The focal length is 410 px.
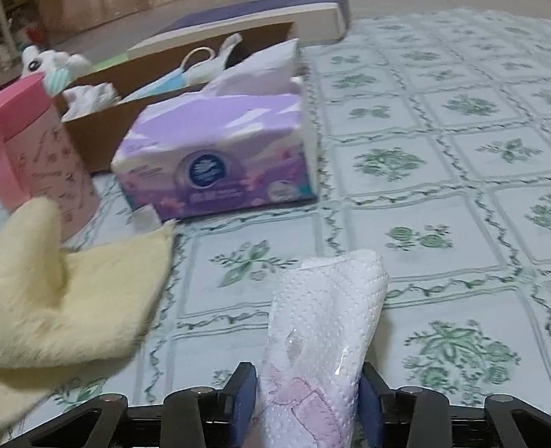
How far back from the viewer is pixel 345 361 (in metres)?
0.12

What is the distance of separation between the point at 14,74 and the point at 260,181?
5.974ft

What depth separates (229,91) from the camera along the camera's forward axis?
28.9 centimetres

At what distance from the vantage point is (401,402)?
0.288 ft

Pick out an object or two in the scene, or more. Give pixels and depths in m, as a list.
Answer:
- white plastic-wrapped tissue pack [324,332]: 0.133 m

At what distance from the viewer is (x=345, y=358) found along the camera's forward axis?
0.12 m

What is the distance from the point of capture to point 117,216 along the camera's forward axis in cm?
33.8

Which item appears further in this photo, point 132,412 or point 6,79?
point 6,79

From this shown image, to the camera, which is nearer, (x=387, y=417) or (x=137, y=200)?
(x=387, y=417)

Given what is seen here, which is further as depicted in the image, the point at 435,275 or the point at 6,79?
the point at 6,79

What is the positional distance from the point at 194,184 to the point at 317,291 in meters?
0.16

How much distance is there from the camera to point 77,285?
0.851ft

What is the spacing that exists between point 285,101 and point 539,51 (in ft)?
1.47

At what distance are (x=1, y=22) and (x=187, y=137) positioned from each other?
1902mm

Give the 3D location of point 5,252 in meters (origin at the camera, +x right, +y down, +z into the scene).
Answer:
(-0.172, 0.012, 0.222)

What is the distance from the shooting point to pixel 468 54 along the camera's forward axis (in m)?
0.47

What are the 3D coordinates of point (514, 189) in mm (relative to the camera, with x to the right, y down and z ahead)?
(165, -28, 252)

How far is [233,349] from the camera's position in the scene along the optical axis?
0.662 ft
